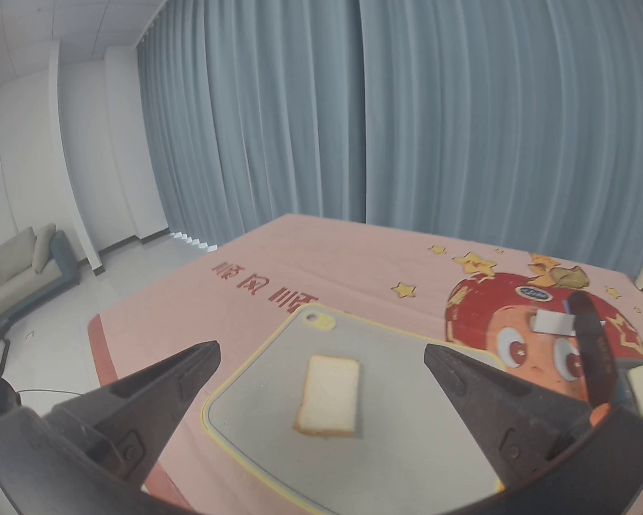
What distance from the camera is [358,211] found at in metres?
1.076

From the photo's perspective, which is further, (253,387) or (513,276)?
(513,276)

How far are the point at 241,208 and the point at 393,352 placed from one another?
1.670 metres

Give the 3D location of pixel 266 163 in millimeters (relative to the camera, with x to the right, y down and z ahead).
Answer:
(-354, -593, 1277)

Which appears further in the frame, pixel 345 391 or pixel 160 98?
pixel 160 98

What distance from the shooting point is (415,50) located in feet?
1.890

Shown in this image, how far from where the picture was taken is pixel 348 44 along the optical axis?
2.227ft

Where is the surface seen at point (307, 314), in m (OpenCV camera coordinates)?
(-0.019, 0.075, 0.280)

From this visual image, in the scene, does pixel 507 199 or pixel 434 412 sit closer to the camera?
pixel 434 412

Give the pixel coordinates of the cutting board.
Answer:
(432, 454)

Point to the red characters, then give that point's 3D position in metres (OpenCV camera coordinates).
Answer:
(255,283), at (-0.111, 0.045, 0.356)

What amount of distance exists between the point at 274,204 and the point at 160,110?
6.350ft

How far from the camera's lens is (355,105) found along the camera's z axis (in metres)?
0.824

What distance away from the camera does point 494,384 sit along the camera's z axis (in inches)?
2.14

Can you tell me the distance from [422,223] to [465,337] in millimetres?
822

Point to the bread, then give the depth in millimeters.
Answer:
(330, 395), 178 millimeters

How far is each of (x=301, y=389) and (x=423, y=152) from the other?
3.062 ft

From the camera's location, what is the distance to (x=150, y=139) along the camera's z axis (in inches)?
83.13

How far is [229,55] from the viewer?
1031 mm

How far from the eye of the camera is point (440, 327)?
240 mm

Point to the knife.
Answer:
[595,348]
